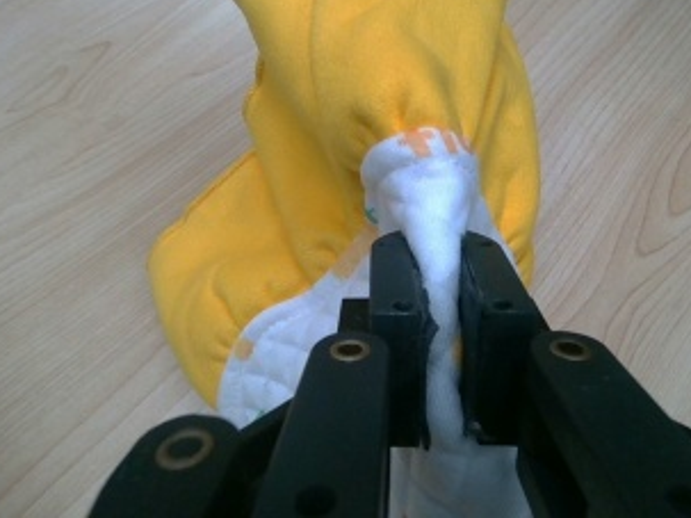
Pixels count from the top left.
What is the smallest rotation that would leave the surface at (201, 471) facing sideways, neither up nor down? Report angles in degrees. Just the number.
42

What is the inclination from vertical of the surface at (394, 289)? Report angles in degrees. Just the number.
50

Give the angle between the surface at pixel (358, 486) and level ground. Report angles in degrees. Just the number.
45

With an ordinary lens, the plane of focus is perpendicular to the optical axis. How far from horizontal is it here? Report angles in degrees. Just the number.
21

